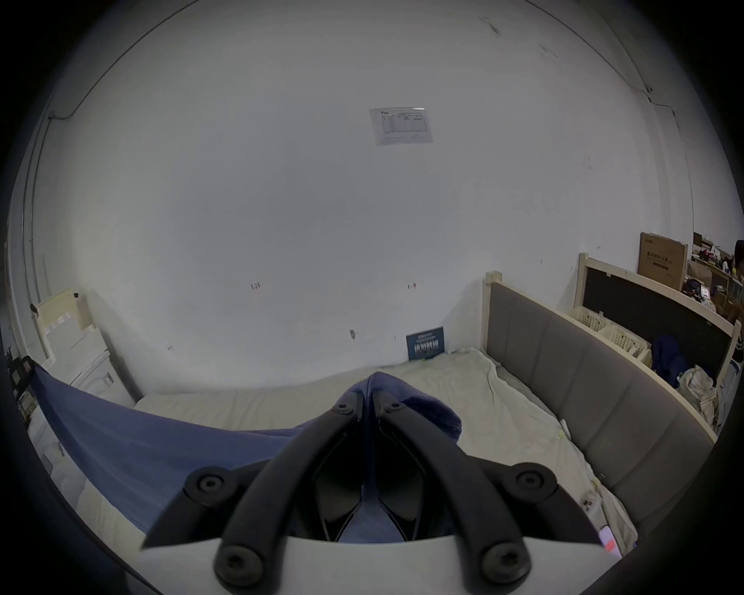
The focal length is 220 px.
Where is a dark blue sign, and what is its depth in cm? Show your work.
Location: (427, 344)
Endpoints: (407, 349), (443, 340)
Size in pixels = sqrt((443 - 407)^2 + (349 - 340)^2) = 37 px
True size: about 17.2 cm
Distance = focal length * true size / size in pixels = 220 * 17.2 / 37 = 102.3 cm
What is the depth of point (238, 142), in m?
0.594
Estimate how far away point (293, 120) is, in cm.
60.1
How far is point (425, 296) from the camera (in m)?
0.891
